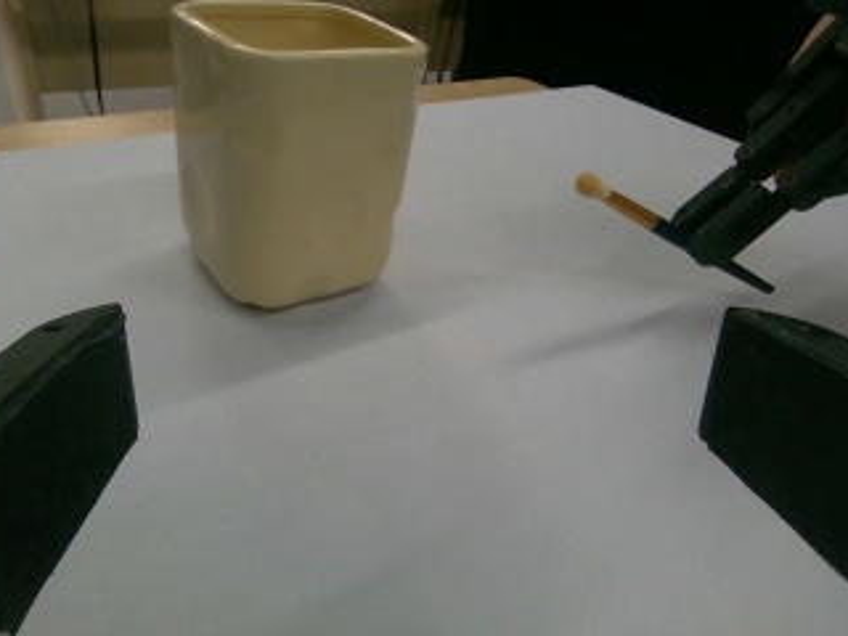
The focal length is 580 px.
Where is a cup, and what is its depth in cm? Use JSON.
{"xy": [298, 72], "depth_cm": 19.2}
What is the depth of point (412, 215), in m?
0.352
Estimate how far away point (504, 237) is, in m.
0.345
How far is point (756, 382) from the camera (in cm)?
8.4
